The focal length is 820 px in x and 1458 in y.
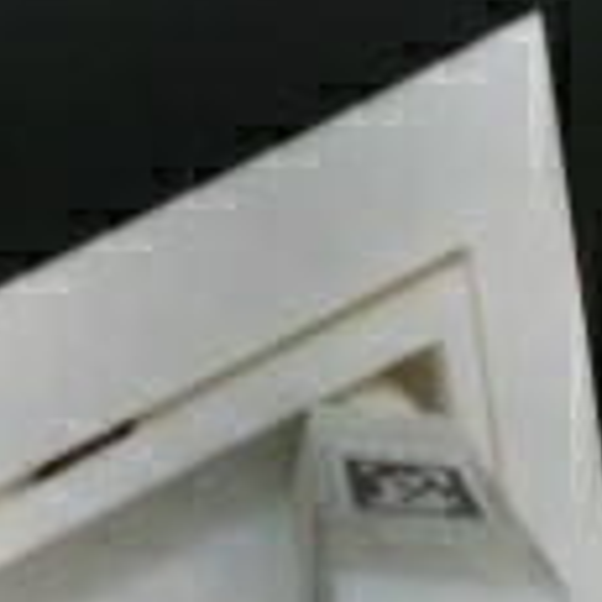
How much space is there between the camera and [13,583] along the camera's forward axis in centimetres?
19.2

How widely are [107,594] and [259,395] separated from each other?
0.05m

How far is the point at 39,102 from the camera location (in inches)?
7.40

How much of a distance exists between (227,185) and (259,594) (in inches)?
2.40

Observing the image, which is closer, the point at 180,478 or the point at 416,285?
the point at 416,285

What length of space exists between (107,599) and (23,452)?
0.04 m

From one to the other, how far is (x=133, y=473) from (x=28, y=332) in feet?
0.08

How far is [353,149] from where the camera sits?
6.45 inches

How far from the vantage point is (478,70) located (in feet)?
0.54

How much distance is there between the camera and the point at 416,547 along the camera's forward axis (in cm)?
11.2

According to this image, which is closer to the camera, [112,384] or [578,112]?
[112,384]

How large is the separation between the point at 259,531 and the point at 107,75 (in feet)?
0.22

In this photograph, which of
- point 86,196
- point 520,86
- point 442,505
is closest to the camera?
point 442,505

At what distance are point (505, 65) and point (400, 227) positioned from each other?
0.03 meters

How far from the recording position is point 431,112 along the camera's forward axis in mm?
164

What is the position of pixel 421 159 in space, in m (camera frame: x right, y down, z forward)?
(0.024, -0.016, 0.164)

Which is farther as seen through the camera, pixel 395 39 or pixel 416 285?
pixel 395 39

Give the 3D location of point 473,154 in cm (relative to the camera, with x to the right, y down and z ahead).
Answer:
(3.4, -1.6, 16.4)

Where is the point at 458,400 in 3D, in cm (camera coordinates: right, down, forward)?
(3.2, 1.1, 16.6)

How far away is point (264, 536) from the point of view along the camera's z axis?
19.4 centimetres

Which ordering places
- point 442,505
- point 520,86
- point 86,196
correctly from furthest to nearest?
point 86,196 > point 520,86 > point 442,505

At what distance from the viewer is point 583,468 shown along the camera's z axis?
0.17 metres

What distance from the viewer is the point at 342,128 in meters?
0.16
